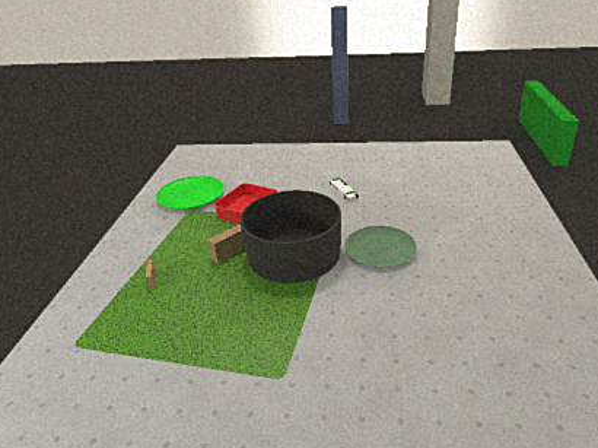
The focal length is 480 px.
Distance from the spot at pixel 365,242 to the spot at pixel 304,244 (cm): 18.3
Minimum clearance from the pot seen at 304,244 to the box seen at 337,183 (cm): 13.1
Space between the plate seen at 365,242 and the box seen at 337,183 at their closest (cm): 12.5
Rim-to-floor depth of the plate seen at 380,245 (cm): 0.8
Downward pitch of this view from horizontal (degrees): 33
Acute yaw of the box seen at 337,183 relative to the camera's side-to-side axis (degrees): 68
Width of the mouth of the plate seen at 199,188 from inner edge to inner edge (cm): 15.8
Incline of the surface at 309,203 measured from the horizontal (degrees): 89
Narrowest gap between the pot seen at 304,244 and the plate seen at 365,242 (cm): 0.9
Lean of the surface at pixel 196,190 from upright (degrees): 90
